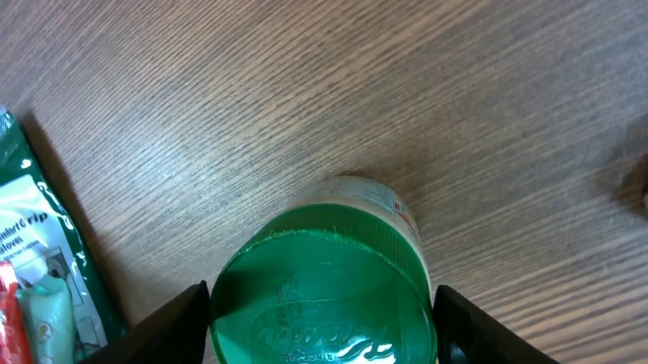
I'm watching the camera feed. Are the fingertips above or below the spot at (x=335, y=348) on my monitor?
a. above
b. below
a
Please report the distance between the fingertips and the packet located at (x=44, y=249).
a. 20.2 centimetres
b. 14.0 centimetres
a
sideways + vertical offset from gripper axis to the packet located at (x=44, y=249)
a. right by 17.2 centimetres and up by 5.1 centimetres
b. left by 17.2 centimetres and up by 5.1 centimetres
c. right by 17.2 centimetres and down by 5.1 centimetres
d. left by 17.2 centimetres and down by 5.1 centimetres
d
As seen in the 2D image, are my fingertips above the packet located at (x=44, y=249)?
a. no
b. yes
a
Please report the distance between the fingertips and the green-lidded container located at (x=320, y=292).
1.1 centimetres.
